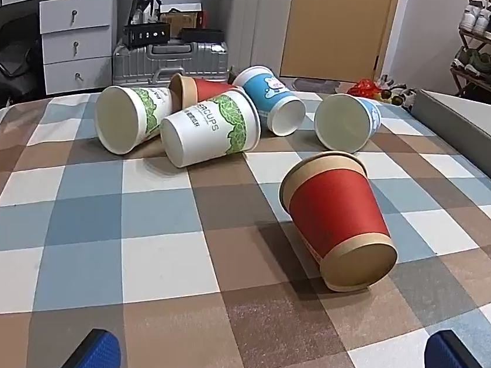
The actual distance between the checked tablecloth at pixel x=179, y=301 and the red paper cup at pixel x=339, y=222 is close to 4.4 in.
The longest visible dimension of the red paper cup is 3.9 in.
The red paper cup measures 2.2 in across.
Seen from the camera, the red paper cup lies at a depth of 8.8 in.
